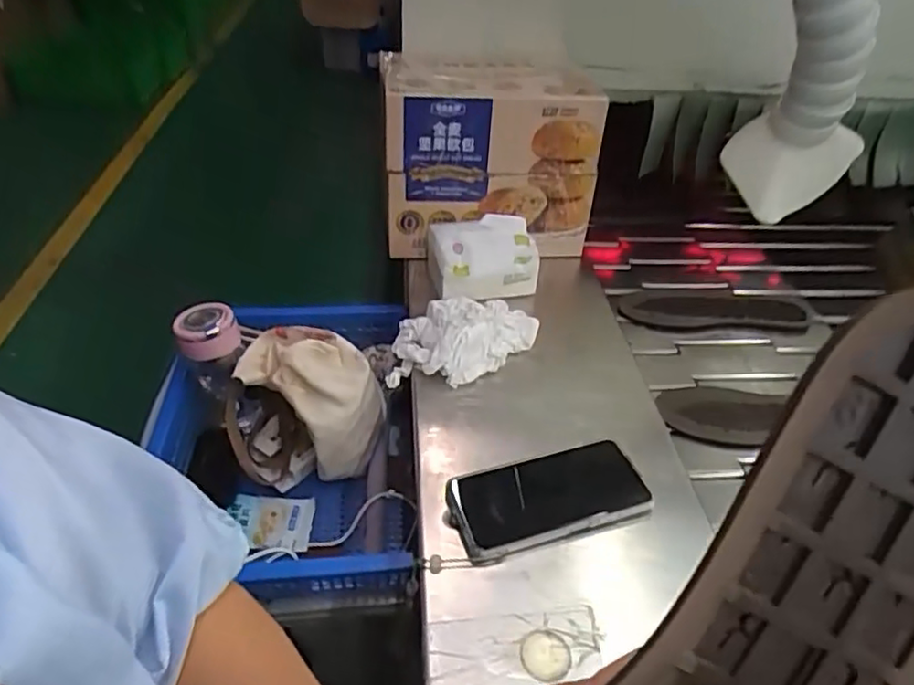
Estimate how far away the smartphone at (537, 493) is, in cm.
55.0
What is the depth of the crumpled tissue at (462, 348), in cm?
70.2
